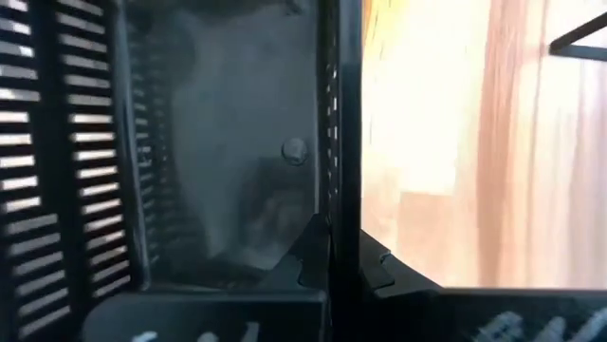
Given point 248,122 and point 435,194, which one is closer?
point 248,122

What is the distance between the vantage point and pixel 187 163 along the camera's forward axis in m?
0.196

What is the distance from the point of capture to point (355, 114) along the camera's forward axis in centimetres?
7.4

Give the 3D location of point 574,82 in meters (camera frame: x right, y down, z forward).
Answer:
(0.253, -0.083, 0.284)

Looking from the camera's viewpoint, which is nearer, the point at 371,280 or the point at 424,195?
the point at 371,280

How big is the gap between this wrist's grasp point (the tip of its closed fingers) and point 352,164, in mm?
38

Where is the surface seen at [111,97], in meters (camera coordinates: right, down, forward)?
(-0.116, -0.046, 0.188)

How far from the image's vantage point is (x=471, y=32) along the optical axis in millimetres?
281

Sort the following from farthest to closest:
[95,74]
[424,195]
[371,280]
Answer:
[424,195] > [95,74] > [371,280]

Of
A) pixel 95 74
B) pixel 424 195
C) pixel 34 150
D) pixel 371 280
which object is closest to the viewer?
pixel 371 280

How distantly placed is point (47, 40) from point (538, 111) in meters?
0.369

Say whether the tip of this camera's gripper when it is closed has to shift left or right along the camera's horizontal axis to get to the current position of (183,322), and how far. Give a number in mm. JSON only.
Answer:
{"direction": "left", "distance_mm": 25}

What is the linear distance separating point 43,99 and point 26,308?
0.323 ft

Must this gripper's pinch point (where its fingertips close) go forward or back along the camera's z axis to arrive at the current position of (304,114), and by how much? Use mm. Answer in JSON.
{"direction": "forward", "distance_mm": 73}

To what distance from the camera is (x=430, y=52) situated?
0.279 meters

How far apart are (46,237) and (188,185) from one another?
0.243 ft

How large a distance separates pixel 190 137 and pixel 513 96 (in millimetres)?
283

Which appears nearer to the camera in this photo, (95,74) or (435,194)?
(95,74)

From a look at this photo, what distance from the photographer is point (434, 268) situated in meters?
0.274

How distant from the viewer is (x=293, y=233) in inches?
7.33

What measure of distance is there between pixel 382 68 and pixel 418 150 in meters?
0.080

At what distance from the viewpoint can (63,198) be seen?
15.8 cm

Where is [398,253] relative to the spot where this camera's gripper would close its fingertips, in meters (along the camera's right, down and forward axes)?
(0.076, 0.053, 0.164)

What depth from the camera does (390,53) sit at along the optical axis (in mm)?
277

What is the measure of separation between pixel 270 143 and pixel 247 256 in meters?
0.071

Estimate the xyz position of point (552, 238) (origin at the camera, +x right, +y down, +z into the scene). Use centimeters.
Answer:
(23.0, 6.1, 28.0)

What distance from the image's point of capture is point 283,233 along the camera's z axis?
187 mm
